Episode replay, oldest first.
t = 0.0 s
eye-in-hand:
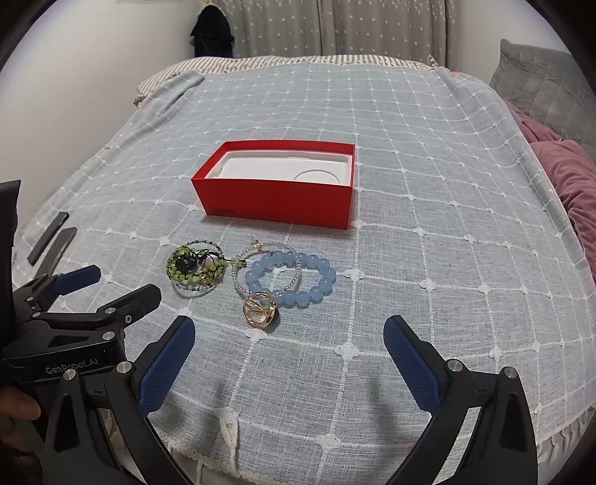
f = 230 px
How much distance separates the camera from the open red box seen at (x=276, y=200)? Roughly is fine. 23 centimeters
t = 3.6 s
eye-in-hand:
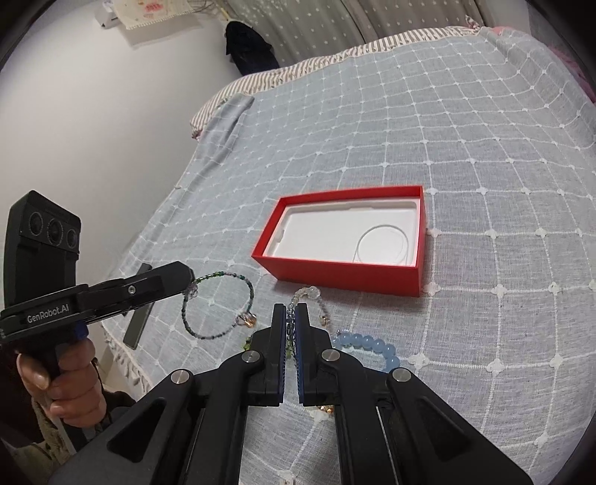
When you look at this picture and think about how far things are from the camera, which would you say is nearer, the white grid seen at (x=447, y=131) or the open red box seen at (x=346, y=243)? the open red box
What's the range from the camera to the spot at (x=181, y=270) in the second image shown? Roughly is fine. 12 centimeters
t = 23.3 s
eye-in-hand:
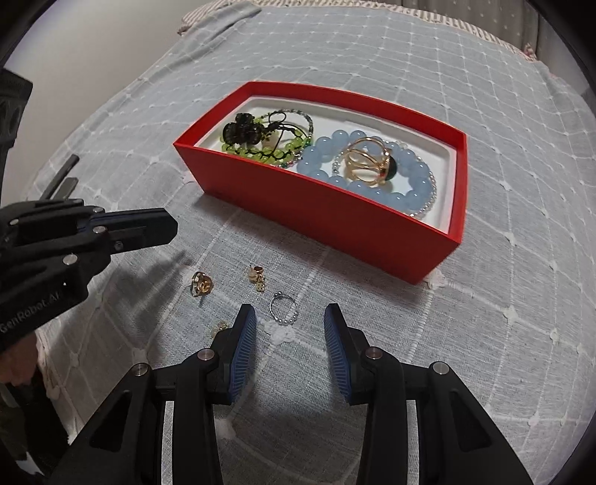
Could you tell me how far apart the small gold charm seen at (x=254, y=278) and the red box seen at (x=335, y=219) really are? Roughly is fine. 6 centimeters
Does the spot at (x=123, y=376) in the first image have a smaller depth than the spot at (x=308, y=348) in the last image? yep
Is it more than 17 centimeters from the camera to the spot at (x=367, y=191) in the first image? yep
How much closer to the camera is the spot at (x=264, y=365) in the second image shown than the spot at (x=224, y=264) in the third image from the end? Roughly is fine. 14 centimeters
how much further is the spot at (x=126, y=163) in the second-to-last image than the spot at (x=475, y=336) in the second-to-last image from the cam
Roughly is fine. 111 centimeters
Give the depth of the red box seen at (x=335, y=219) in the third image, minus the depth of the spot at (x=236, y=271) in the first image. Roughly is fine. -10 centimeters
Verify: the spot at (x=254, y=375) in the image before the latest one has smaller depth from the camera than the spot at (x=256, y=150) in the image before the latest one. yep
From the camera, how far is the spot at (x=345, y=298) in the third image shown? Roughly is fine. 13 centimeters
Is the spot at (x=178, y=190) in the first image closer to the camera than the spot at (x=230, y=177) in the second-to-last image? yep
